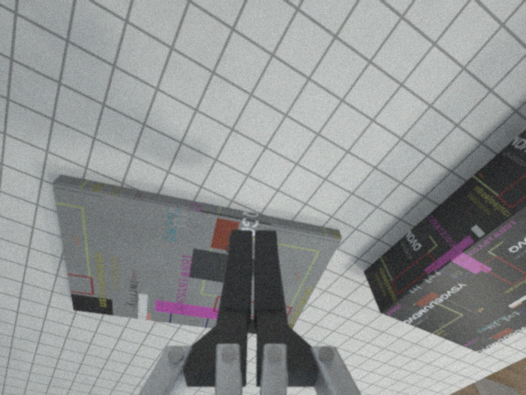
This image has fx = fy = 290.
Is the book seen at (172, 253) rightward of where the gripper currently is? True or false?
False
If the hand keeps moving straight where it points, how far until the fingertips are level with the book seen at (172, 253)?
The book seen at (172, 253): 4.8 cm.
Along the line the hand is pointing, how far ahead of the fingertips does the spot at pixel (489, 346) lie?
1.9 cm ahead.
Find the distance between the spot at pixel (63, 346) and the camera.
The spot at pixel (63, 346) sits about 28.4 cm away.
